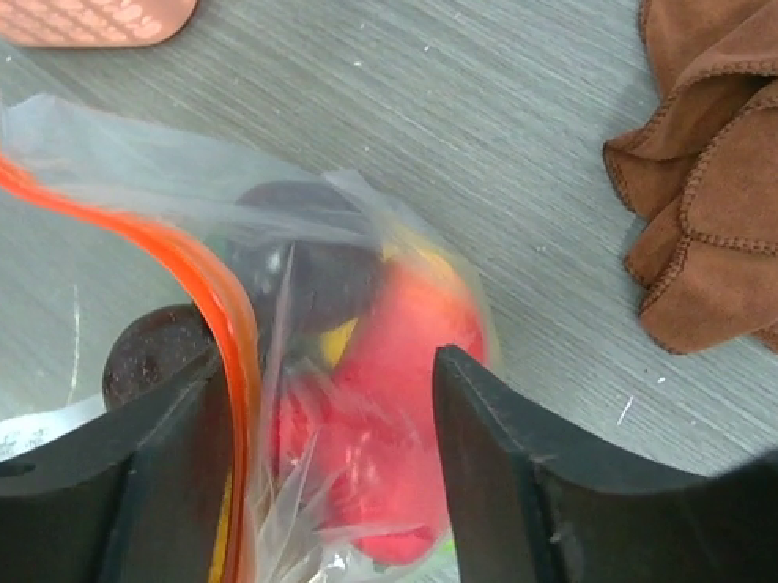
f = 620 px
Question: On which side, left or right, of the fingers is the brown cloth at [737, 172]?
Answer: right

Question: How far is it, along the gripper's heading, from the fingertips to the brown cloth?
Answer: 142 mm

